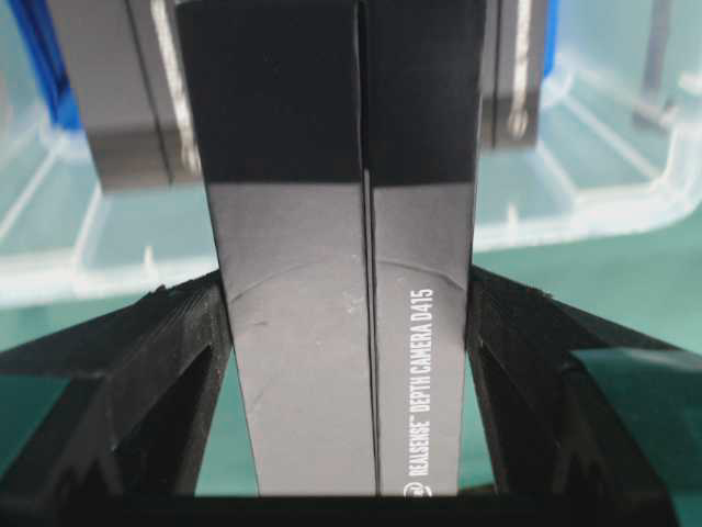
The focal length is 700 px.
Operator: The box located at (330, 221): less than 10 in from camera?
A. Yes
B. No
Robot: A. Yes
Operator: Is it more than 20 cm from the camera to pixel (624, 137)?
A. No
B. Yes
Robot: B. Yes
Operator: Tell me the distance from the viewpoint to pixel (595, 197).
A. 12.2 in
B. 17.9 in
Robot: A. 12.2 in
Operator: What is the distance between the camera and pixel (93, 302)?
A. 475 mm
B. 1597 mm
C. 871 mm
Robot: A. 475 mm
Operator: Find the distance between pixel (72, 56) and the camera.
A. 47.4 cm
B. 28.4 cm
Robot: B. 28.4 cm
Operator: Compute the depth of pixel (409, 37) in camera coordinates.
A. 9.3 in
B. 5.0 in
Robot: B. 5.0 in
